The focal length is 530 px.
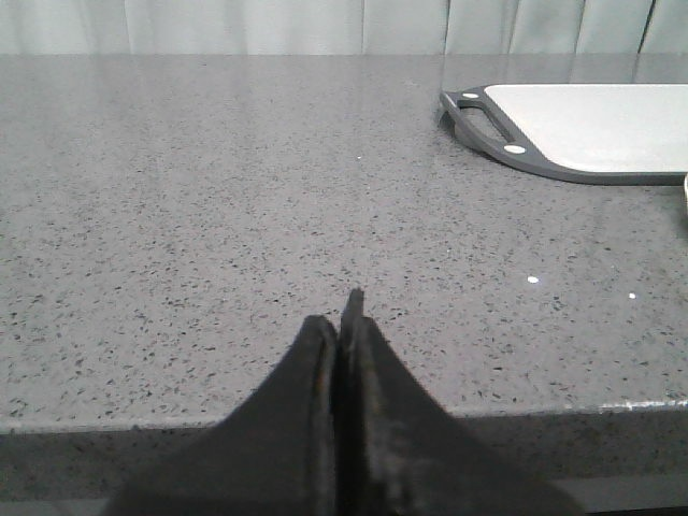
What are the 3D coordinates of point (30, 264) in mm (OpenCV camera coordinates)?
(-158, 15, 267)

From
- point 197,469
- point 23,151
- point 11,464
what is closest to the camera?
point 197,469

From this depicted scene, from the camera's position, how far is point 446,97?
455mm

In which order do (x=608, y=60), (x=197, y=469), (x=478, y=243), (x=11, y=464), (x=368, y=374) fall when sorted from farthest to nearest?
(x=608, y=60)
(x=478, y=243)
(x=11, y=464)
(x=368, y=374)
(x=197, y=469)

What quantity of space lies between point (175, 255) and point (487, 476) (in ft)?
0.781

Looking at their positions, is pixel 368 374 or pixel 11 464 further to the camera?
pixel 11 464

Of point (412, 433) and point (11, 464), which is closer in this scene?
point (412, 433)

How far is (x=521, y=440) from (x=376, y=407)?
0.435ft

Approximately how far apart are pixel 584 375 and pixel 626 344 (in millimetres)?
30

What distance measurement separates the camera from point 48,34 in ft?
2.308

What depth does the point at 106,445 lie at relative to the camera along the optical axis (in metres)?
0.182

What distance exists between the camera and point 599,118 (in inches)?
18.26

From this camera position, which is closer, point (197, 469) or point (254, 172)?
point (197, 469)

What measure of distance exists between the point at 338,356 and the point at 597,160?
1.069ft

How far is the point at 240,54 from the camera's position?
28.71 inches

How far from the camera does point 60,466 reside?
0.185m

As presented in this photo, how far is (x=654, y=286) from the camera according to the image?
0.253 meters

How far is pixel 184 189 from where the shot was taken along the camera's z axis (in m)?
0.347

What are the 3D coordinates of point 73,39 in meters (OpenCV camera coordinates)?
(-0.361, -0.260, 0.708)

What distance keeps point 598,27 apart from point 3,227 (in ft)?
2.487

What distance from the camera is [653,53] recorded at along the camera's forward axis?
29.88 inches

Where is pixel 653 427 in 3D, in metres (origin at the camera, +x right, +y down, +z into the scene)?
(0.110, 0.069, 0.190)

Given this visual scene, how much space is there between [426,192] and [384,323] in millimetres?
137
